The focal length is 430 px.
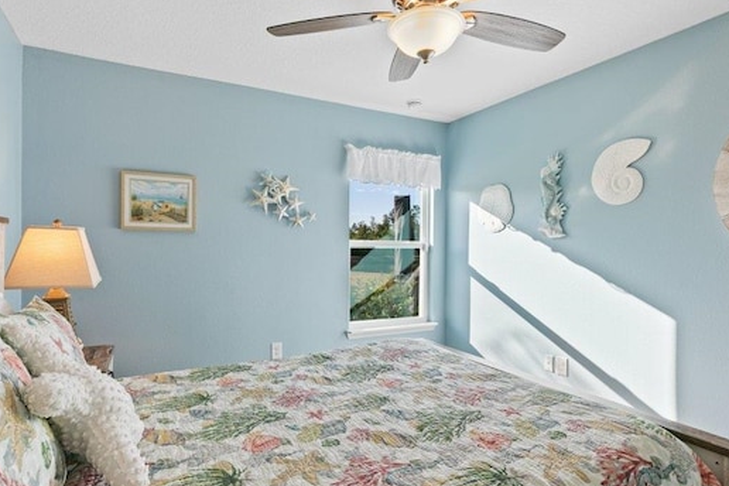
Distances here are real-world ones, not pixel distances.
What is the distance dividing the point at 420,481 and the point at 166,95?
2.90m

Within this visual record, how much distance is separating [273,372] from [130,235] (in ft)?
5.29

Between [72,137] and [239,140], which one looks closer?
[72,137]

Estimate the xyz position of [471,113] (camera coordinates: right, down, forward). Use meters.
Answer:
(0.94, -1.14, 3.88)

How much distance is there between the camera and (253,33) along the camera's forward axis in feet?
8.01

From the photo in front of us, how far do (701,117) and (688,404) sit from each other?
61.1 inches

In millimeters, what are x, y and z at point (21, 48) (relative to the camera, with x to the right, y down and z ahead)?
(-2054, -1162, 2567)

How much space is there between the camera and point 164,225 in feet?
9.63

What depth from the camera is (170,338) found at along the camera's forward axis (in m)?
2.93

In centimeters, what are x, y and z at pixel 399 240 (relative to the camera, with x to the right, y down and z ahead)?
(32, -2, 400)

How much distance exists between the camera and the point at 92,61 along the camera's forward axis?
9.02ft

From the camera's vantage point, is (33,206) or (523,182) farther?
(523,182)

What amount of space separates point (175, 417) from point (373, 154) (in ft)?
8.94

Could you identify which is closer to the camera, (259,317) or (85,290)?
(85,290)

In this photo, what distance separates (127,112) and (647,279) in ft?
11.2

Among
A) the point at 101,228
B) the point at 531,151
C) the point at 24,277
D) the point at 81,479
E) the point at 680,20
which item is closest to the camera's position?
the point at 81,479

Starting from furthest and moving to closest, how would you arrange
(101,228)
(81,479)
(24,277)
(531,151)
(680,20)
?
1. (531,151)
2. (101,228)
3. (680,20)
4. (24,277)
5. (81,479)

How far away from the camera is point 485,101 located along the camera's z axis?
11.7ft

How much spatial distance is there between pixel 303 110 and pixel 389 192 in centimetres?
106

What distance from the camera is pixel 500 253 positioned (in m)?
3.56

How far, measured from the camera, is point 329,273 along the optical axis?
356 cm

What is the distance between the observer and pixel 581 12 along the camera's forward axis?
2.24 metres

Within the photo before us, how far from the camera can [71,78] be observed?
8.84ft
